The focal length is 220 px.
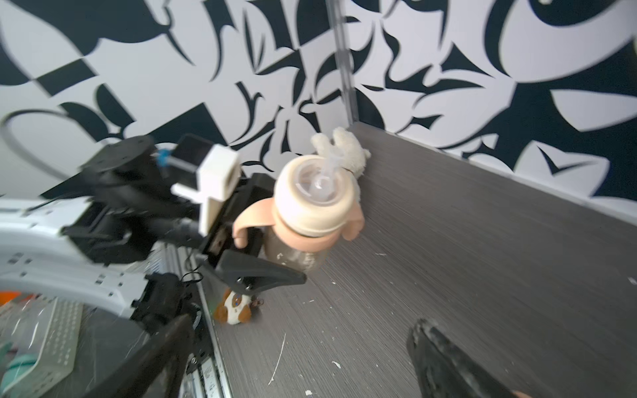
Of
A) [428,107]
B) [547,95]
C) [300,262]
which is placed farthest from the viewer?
[428,107]

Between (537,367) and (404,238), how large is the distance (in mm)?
249

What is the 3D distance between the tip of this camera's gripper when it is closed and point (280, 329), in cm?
40.0

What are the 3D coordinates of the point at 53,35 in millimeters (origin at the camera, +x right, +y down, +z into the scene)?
(-483, -296, 425)

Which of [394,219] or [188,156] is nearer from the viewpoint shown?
[188,156]

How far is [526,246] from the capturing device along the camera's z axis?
1.323ft

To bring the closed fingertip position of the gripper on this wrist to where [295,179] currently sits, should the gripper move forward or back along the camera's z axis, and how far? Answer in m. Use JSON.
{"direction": "forward", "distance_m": 0.058}

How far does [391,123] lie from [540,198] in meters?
0.430

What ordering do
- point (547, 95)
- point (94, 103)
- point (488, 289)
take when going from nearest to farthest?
point (488, 289)
point (547, 95)
point (94, 103)

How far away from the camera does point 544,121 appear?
0.435 m

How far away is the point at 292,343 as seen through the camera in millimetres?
419

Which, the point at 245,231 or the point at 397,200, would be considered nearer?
the point at 245,231

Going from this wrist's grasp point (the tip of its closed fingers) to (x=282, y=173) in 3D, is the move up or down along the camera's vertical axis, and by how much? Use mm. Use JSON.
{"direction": "up", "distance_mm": 69}

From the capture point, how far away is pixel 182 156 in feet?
0.535

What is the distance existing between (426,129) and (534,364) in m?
0.539

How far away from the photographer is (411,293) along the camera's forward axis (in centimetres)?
41.1

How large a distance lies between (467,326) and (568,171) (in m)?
0.368

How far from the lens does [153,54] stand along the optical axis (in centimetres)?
51.2

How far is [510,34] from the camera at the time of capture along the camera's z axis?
1.351ft

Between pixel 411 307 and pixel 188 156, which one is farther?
pixel 411 307

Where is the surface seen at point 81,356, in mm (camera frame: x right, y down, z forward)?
(-545, 352, 539)

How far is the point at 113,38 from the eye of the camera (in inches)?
18.42

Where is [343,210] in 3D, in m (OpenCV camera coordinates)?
(0.024, 0.006, 0.148)

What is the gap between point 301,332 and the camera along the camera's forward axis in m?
0.428

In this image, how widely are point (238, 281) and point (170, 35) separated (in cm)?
58.1

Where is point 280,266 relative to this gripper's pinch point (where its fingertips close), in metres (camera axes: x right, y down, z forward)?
(-0.025, 0.004, 0.105)

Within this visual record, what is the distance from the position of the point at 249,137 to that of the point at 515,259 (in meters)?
0.708
